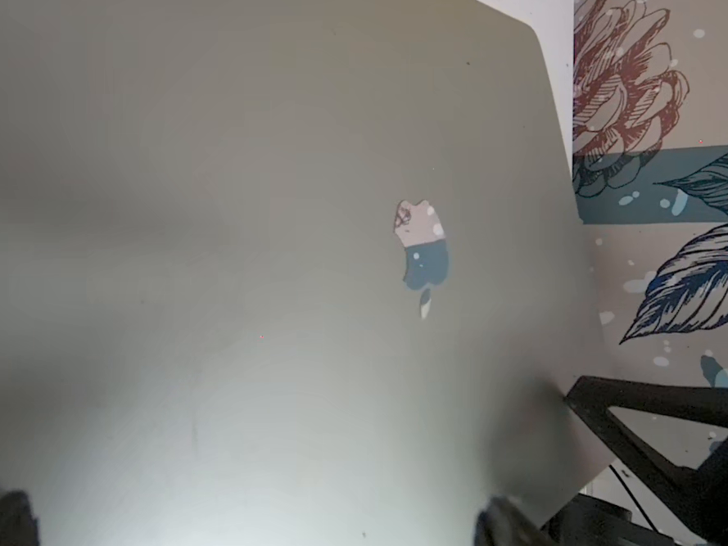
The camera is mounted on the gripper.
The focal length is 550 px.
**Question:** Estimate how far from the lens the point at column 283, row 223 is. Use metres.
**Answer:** Approximately 0.152 metres.

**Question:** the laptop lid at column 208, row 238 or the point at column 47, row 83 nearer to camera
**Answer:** That would be the point at column 47, row 83.

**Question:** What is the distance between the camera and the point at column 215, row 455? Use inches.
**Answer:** Somewhere near 5.1 inches.

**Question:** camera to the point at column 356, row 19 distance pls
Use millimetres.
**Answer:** Maybe 189 millimetres.

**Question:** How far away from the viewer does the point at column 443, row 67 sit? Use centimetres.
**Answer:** About 23.3 centimetres from the camera.

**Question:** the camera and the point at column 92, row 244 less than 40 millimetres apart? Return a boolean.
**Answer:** false

